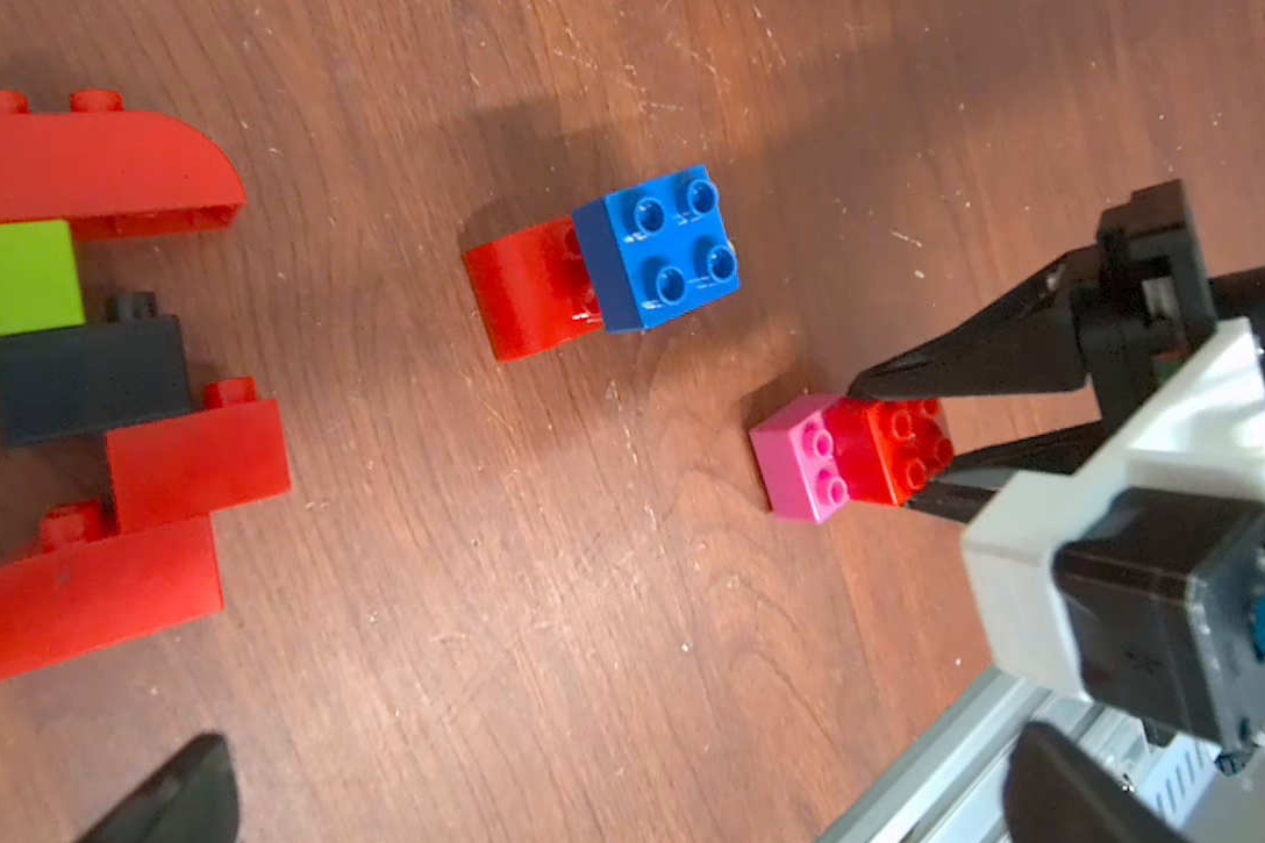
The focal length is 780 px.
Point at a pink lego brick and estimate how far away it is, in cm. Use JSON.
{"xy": [805, 484], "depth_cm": 26.1}
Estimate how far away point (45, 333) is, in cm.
14.6
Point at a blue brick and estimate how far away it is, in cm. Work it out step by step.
Pixel: (650, 233)
Endpoints: (590, 273), (726, 230)
Size in the image = √((726 - 590)² + (273 - 230)²) = 143 px
True size ≈ 3.6 cm
Distance = focal length · true size / size in the image = 780 · 3.6 / 143 = 19.6 cm
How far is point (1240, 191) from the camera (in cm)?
50.4
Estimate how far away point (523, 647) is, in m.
0.227
